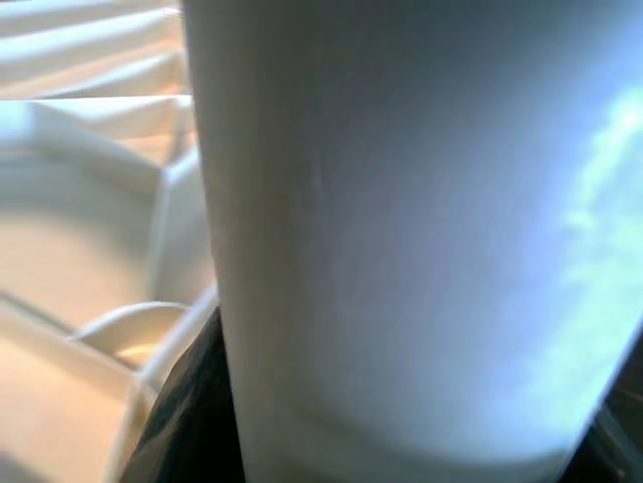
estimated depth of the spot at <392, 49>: 4 cm.
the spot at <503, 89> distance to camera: 4 cm.
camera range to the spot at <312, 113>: 5 cm.
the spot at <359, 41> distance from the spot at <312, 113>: 1 cm.
